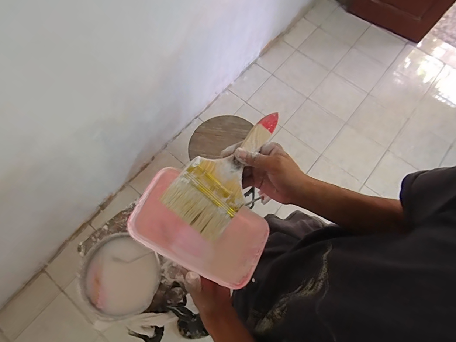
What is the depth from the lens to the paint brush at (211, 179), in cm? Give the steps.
Edge pixels: (277, 112), (188, 224)
True span across the view ≈ 20.0 cm
Span in pixels = √((277 − 188)² + (224 − 112)²) = 143 px
Focal length ≈ 250 px
Depth = focal length × true span / span in pixels = 250 × 20.0 / 143 = 35.0 cm
